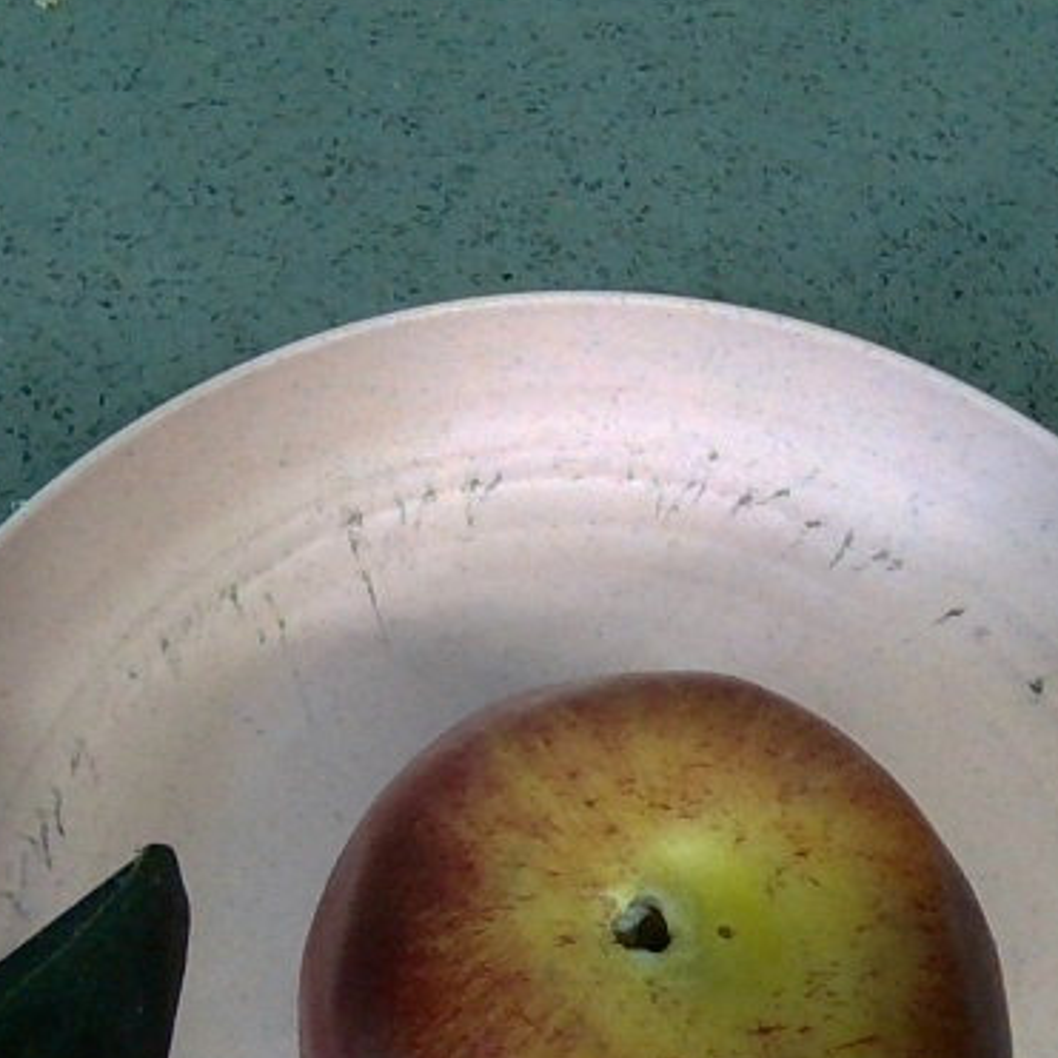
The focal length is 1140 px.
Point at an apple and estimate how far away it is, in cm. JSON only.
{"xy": [660, 996], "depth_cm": 10.0}
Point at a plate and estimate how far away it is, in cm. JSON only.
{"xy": [474, 526], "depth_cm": 19.7}
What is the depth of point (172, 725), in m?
0.18
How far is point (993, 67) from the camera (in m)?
0.26
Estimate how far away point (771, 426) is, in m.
0.20
